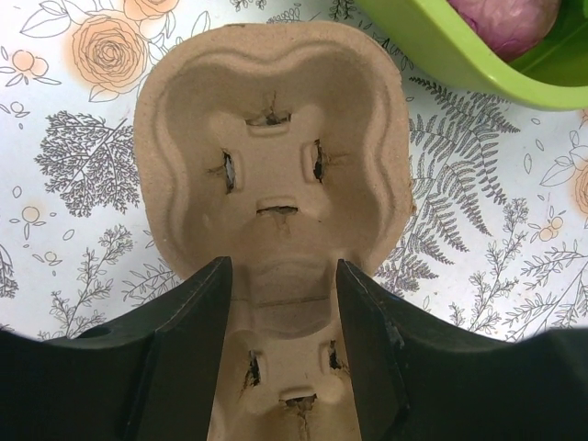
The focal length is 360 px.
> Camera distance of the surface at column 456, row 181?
0.223 metres or so.
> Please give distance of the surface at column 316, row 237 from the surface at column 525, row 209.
It comes to 0.156 metres.
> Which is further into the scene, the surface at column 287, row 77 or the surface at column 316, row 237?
The more distant is the surface at column 316, row 237.
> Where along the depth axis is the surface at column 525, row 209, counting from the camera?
Close to 0.231 metres.
